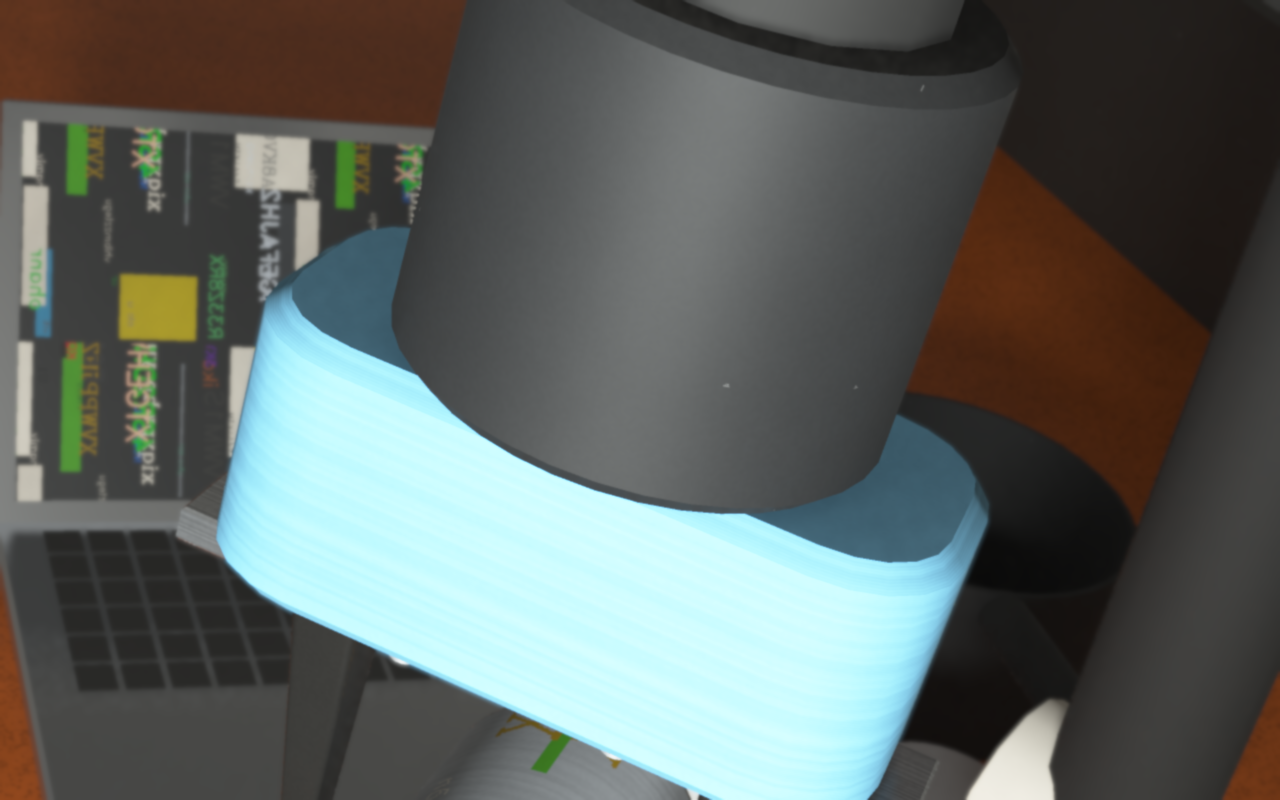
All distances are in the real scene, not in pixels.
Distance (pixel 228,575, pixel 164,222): 162 millimetres
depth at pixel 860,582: 301 millimetres
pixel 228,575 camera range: 1016 millimetres
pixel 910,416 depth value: 1140 millimetres
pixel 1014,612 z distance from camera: 980 millimetres
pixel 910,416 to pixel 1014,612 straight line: 182 millimetres
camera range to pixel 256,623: 990 millimetres
